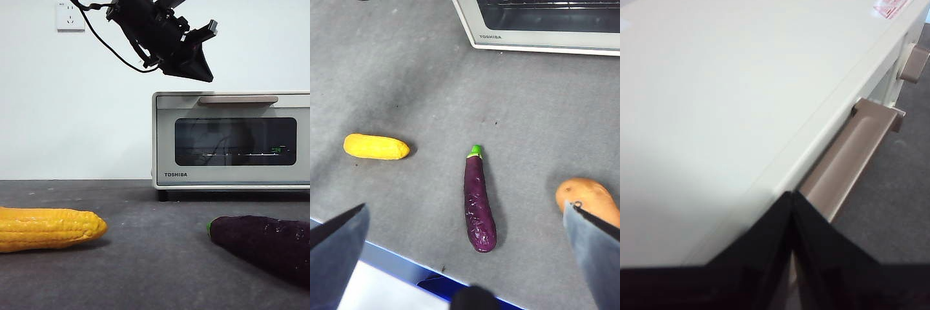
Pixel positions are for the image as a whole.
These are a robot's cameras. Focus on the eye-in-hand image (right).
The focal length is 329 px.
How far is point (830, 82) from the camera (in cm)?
21.2
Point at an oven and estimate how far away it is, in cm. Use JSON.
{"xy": [736, 92], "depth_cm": 20.3}
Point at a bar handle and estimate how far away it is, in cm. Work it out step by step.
Position in the image: (848, 158)
Opposite edges: (832, 144), (865, 166)
Size in the image = √((865 − 832)² + (166 − 144)²) = 40 px
Real size ≈ 2.3 cm
Depth = focal length × real size / size in the image = 329 × 2.3 / 40 = 18.9 cm
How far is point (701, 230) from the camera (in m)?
0.144
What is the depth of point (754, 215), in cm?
15.0
